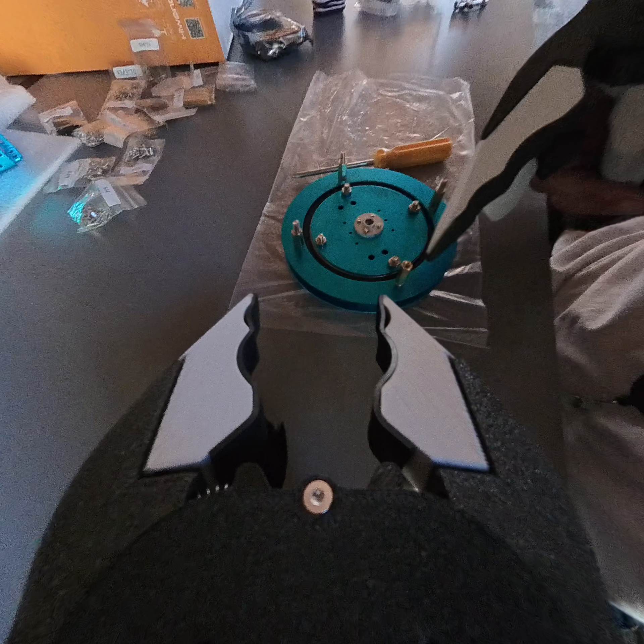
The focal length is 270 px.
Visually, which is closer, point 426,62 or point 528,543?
point 528,543

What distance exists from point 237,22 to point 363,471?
19.03 inches

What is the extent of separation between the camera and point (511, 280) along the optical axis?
19.6cm

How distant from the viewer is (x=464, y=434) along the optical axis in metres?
0.07

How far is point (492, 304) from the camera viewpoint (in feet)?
0.62

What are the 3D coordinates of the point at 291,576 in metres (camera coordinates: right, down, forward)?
(-0.005, 0.040, 0.042)

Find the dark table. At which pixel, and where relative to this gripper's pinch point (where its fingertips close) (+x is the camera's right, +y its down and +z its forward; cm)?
(139, 278), offset (-13.9, -1.8, 5.3)

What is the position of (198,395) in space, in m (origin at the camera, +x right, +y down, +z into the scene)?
(-0.035, 0.021, 0.077)

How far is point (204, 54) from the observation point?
321mm

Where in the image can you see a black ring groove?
(324,260)

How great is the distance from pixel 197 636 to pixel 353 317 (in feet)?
0.53

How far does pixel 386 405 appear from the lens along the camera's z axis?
0.245ft

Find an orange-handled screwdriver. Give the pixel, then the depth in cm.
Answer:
(411, 157), 23.6 cm

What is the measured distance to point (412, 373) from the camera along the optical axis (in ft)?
0.28

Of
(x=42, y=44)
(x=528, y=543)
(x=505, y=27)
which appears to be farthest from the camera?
(x=505, y=27)

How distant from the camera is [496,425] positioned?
0.07 metres

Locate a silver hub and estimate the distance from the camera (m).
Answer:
(368, 225), 0.187 m

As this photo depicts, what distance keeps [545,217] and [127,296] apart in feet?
1.09

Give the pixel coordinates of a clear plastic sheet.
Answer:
(383, 101)

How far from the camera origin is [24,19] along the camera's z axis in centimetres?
29.1

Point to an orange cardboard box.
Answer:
(87, 31)

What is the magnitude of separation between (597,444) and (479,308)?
4.33 inches

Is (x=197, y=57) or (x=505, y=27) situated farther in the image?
(x=505, y=27)
